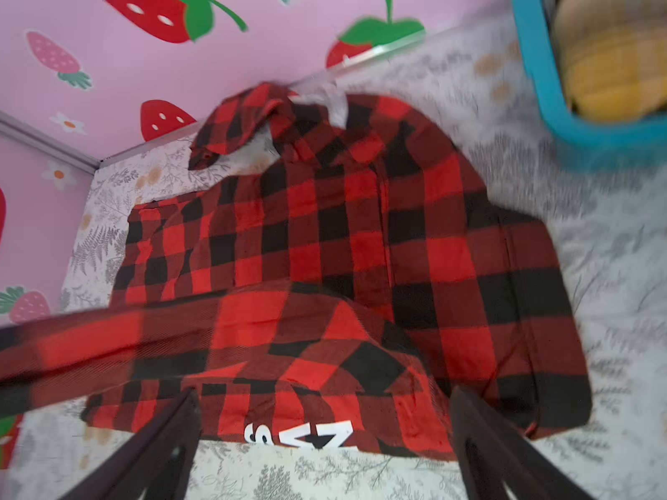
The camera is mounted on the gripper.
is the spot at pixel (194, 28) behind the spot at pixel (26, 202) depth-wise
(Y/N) N
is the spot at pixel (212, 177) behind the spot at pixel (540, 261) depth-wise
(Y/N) Y
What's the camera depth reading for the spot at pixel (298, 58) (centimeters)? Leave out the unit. 42.9
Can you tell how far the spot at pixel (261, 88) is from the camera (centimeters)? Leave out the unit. 42.5
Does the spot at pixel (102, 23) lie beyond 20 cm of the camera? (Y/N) Y
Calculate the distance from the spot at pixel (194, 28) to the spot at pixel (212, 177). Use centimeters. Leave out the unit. 20.0
